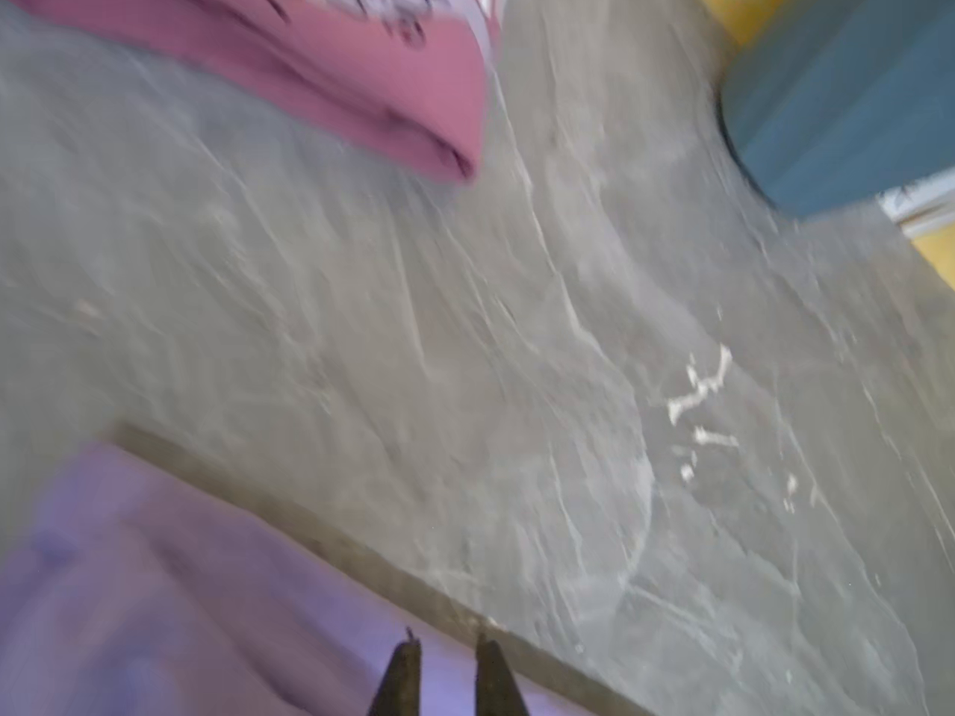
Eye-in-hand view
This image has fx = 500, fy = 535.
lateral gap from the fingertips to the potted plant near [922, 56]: right: 207 millimeters
